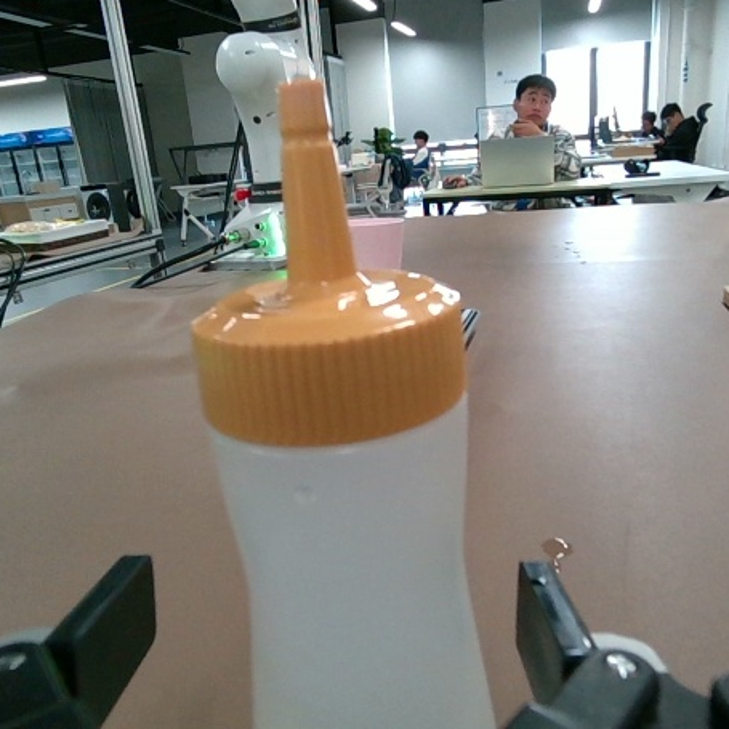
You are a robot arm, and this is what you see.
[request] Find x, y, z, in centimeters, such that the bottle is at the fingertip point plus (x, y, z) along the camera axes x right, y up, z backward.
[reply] (0.3, 5.2, 6.4)
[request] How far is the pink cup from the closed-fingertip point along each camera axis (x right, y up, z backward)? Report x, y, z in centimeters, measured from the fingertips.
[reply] (0.5, 16.3, -41.5)
